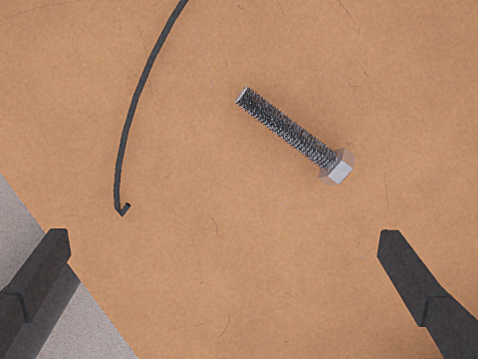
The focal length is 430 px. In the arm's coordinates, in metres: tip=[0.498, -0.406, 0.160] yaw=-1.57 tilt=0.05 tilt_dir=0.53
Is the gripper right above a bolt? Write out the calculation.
Bolt: at (299, 138)
Where the gripper would land: (228, 150)
Offset right in the picture ≈ 0.036 m
Offset up in the picture ≈ 0.011 m
Picture right, in the arm's axes = (cos(yaw), sin(yaw)) = (cos(-1.57), sin(-1.57)) = (0.001, -1.000)
Picture up, in the arm's axes = (-sin(yaw), cos(yaw)) = (1.000, 0.001)
Move = offset right * picture right + offset up * picture up = 0.036 * (0.001, -1.000) + 0.011 * (1.000, 0.001) = (0.011, -0.036) m
Goal = tip + move = (0.498, -0.406) + (0.011, -0.036) = (0.509, -0.442) m
Length of the move = sqrt(0.011^2 + (-0.036)^2) = 0.038 m
Lined up (within 0.02 m)? 0.038 >= 0.02, so no
